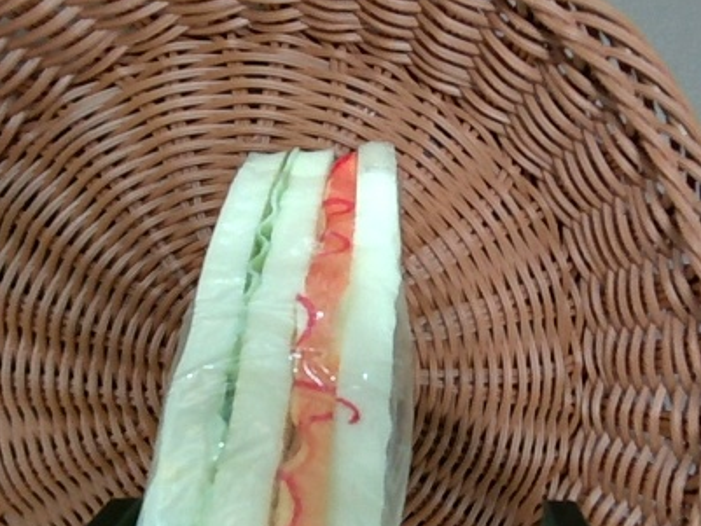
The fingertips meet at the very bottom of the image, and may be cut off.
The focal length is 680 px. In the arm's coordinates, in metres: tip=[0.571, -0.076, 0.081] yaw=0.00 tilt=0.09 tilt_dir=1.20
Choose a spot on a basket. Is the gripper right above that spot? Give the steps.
Basket: pixel (570, 180)
Spot straight below the gripper: (349, 510)
Error right in the picture ≈ 0.069 m
Error up in the picture ≈ 0.082 m
Picture right, in the arm's axes = (cos(yaw), sin(yaw)) = (cos(0.00), sin(0.00)) = (1.000, 0.000)
Picture up, in the arm's axes = (-sin(yaw), cos(yaw)) = (0.000, 1.000)
Move = error right · picture right + error up · picture up = 0.069 · (1.000, 0.000) + 0.082 · (0.000, 1.000) = (0.069, 0.082) m
Target = tip + move = (0.571, -0.076) + (0.069, 0.082) = (0.640, 0.006) m
Length of the move = √(0.069² + 0.082²) = 0.107 m
Lined up (within 0.02 m)? 0.107 ≥ 0.02, so no
